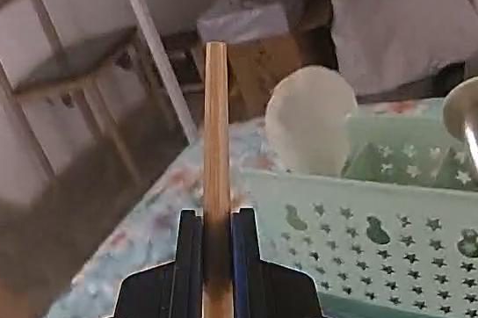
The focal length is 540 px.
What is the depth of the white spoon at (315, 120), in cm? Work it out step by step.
True size ≈ 5.4 cm
Edges: (266, 111), (347, 126)
Size in the image = √((347 - 266)² + (126 - 111)²) = 82 px
Distance = focal length · true size / size in the image = 540 · 5.4 / 82 = 35.6 cm
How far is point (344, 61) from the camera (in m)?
1.676
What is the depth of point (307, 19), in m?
1.651
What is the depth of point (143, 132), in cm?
210.5
